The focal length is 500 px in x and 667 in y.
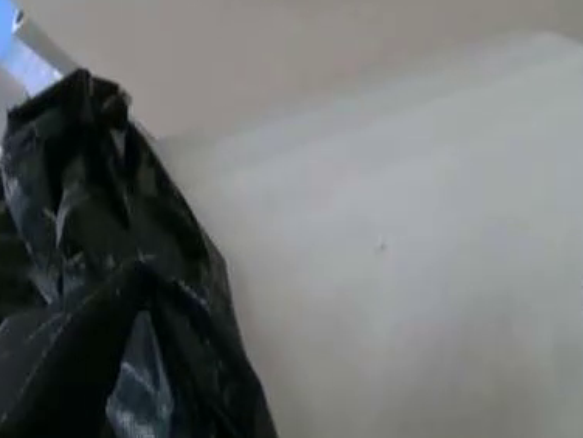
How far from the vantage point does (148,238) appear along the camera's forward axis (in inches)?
5.23

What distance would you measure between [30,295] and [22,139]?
0.034m

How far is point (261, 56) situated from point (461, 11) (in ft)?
0.793

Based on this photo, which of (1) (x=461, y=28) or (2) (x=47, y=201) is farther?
(1) (x=461, y=28)

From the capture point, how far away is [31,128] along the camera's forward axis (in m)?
0.146

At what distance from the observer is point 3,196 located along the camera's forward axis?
15.0 centimetres

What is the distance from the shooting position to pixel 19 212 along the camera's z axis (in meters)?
0.141

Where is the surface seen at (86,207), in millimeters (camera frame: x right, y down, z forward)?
(-54, -2, 133)

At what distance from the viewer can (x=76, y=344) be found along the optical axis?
3.61 inches

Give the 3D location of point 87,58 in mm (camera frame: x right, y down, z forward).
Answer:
(-298, -175, 753)

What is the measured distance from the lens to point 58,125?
0.480 feet

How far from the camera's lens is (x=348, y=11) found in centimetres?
52.0

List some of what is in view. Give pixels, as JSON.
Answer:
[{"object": "bag", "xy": [123, 356]}]

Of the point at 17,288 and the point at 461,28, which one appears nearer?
the point at 17,288

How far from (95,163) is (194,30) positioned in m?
0.514

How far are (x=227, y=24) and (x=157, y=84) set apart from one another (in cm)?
19.2

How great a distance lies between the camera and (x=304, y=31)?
563mm
